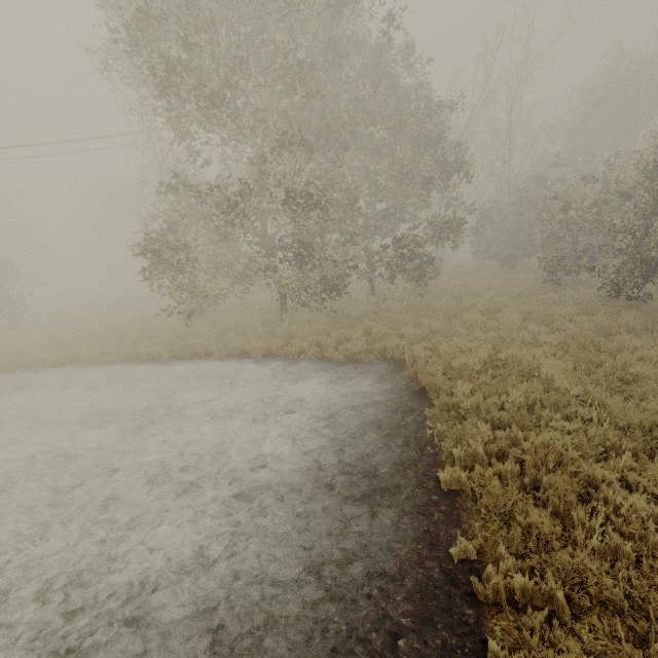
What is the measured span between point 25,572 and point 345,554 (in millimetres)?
4577

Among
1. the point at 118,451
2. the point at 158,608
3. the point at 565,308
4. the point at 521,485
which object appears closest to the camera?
the point at 158,608

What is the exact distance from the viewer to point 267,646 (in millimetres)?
3359

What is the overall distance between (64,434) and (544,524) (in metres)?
10.6

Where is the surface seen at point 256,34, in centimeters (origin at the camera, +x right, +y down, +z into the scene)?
(-250, -1017, 1136)

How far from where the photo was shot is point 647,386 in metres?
6.43

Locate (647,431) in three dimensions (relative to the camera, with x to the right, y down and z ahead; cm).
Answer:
(535, 172, 553)

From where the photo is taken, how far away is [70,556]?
15.8 ft

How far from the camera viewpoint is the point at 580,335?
864cm

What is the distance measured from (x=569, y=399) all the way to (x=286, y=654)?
244 inches

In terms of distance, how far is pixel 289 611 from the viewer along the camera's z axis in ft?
12.0

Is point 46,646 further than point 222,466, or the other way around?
point 222,466

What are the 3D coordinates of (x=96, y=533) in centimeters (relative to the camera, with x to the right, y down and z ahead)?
(-366, 321, 517)

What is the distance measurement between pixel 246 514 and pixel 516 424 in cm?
483

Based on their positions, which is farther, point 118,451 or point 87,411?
point 87,411

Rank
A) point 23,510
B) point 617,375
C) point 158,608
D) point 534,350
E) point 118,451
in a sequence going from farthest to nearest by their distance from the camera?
point 534,350, point 118,451, point 617,375, point 23,510, point 158,608

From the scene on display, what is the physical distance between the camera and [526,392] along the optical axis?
7172 millimetres

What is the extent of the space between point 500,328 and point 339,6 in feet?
40.2

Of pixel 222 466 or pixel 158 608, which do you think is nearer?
pixel 158 608

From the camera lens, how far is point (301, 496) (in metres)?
5.31

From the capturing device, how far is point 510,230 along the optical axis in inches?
846

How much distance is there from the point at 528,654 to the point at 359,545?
194 cm

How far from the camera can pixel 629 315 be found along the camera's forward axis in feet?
32.2
